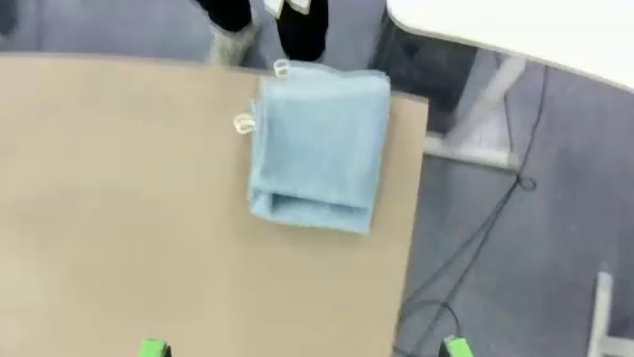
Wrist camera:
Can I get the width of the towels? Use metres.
around 0.180m

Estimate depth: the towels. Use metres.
around 0.629m

